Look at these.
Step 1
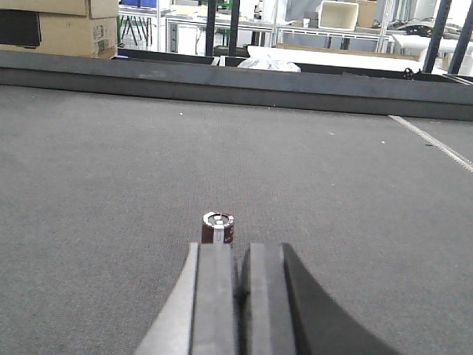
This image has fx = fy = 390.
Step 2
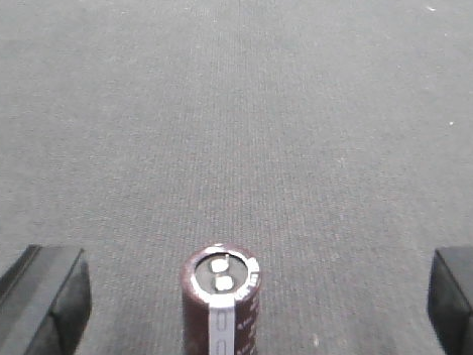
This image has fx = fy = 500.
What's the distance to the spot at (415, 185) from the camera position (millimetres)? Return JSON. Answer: {"answer_mm": 299}
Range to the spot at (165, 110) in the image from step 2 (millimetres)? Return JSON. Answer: {"answer_mm": 342}
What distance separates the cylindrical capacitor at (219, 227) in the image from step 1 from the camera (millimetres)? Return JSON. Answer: {"answer_mm": 347}
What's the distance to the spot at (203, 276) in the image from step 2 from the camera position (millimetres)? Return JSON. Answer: {"answer_mm": 177}
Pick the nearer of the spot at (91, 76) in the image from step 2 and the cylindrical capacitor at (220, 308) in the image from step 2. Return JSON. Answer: {"answer": "cylindrical capacitor at (220, 308) in the image from step 2"}
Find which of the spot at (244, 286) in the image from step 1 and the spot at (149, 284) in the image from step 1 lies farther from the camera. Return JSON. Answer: {"answer": "spot at (149, 284) in the image from step 1"}
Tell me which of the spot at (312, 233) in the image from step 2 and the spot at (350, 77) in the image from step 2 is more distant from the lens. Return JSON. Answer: {"answer": "spot at (350, 77) in the image from step 2"}
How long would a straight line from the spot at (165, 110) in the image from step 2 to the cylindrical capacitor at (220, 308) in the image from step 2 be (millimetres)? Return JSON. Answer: {"answer_mm": 200}
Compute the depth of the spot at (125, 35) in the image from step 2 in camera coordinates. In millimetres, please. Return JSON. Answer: {"answer_mm": 427}
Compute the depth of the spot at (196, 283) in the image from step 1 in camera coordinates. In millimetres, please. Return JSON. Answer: {"answer_mm": 94}
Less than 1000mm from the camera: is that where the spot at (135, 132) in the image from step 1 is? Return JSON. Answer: {"answer": true}
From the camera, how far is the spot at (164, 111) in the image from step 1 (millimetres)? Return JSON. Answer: {"answer_mm": 797}
